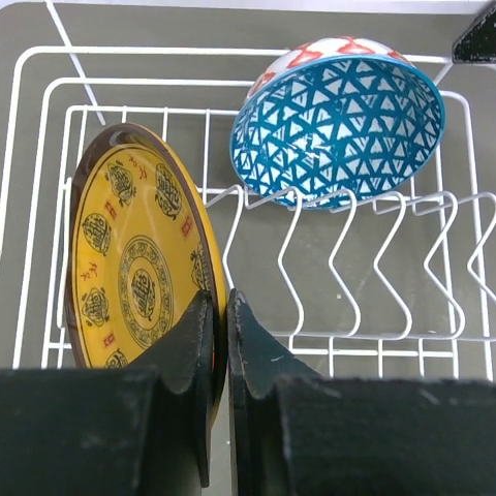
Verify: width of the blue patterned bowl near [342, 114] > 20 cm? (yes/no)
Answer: No
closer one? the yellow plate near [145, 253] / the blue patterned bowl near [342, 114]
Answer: The yellow plate
